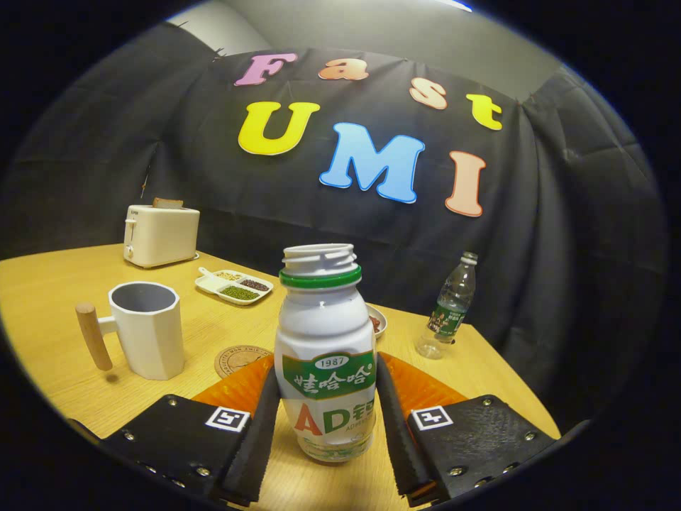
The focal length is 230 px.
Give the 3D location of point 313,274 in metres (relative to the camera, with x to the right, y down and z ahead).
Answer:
(-0.012, 0.009, 0.099)

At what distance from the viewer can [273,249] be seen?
858 millimetres

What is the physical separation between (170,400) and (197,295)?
458 mm

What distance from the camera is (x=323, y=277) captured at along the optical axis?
0.098 m

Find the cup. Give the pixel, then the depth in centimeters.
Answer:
(145, 330), 14.5 centimeters

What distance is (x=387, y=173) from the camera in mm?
793

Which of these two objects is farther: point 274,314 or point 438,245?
point 438,245

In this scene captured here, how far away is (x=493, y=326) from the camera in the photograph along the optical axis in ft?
2.392

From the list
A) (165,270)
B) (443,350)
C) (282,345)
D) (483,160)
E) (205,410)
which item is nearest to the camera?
(205,410)

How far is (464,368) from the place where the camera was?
34.1 cm

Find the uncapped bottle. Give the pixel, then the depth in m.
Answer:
(325, 355), 0.094 m

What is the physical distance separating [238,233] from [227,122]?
2.104 feet

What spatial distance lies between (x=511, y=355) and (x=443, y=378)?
0.592m

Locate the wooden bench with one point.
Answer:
[50, 297]

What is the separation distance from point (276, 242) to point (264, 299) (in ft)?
1.267

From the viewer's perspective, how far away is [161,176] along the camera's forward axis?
2.863 ft

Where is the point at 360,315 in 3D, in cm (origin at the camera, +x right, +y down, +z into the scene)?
(1.0, 3.3, 10.7)

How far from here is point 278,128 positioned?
817mm

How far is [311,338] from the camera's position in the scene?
97 mm

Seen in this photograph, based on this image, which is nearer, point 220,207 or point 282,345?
point 282,345
